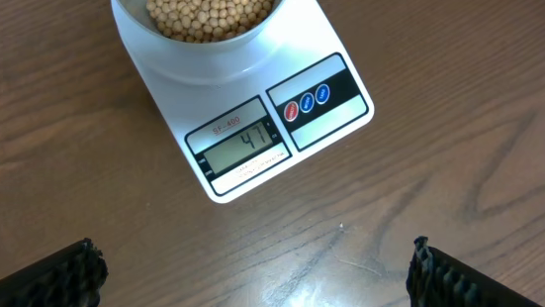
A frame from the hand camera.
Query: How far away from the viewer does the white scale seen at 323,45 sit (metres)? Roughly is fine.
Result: 0.26m, roughly.
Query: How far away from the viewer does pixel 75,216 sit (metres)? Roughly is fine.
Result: 0.25m, roughly.
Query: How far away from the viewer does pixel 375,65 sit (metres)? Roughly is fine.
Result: 0.28m, roughly.
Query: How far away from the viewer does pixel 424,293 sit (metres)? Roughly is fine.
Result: 0.09m, roughly.
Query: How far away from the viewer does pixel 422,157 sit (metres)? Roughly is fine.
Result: 0.28m, roughly.
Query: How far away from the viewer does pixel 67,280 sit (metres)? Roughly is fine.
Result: 0.08m, roughly.
